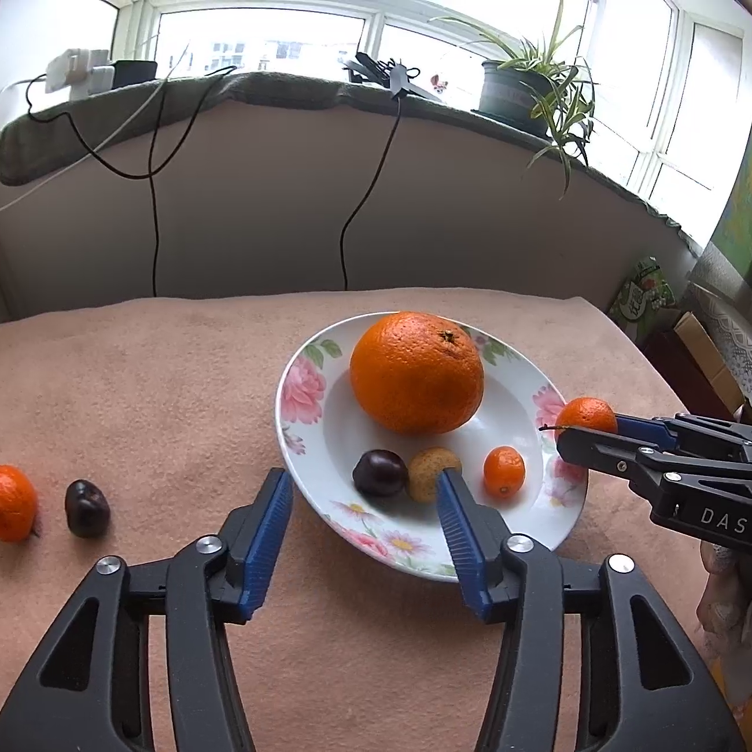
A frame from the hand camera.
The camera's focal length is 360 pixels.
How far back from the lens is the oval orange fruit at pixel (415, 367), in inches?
about 6.5 inches
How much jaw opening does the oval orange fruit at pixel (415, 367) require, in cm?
about 7.0 centimeters
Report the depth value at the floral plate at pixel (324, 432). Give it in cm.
about 17.7 centimeters
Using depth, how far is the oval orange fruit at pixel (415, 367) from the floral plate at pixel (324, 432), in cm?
about 5.5 centimeters
